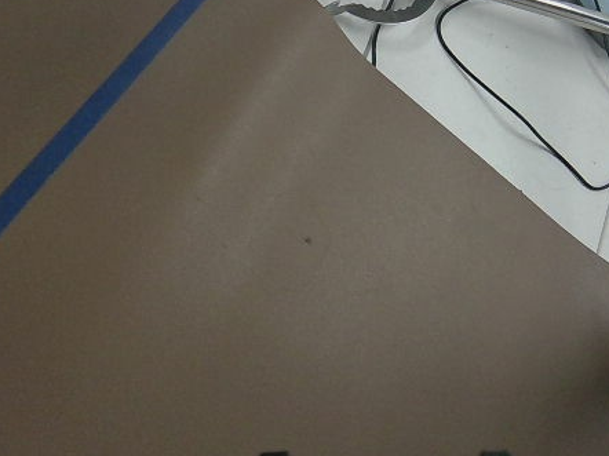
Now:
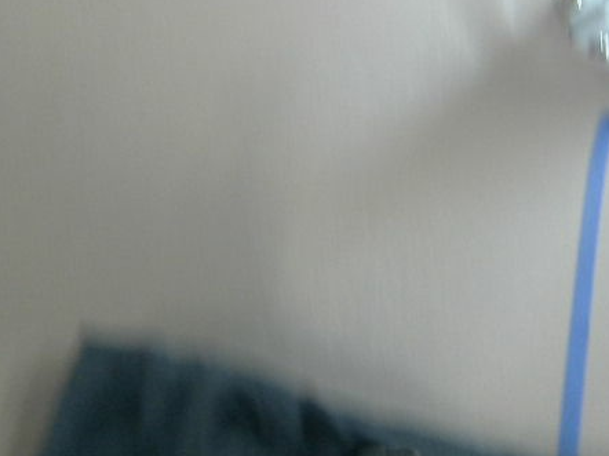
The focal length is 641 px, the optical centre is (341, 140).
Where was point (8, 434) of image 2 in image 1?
out of view
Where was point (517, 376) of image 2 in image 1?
out of view
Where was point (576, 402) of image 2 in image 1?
out of view
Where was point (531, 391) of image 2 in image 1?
out of view
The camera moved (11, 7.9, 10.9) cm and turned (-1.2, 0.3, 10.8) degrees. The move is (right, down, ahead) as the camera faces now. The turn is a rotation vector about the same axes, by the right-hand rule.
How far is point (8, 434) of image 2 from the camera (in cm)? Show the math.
Match in image 1: out of view, so can't triangulate
Estimated depth ≈ 17.8 cm
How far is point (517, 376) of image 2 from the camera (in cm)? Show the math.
Match in image 1: out of view, so can't triangulate
Estimated depth ≈ 26.0 cm
